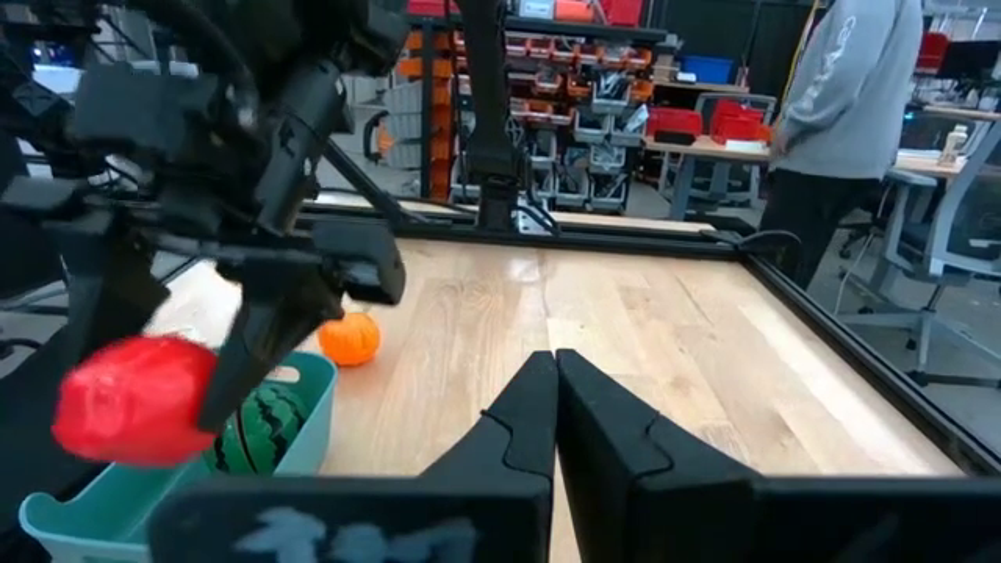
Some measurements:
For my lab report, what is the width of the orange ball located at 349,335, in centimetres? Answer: About 5.0 centimetres.
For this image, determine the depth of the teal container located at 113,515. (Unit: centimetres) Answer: About 27.1 centimetres.
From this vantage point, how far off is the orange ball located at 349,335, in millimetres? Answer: About 432 millimetres.
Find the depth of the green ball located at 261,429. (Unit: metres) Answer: About 0.290 metres.
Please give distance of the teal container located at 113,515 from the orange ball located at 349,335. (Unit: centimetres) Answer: About 19.8 centimetres.
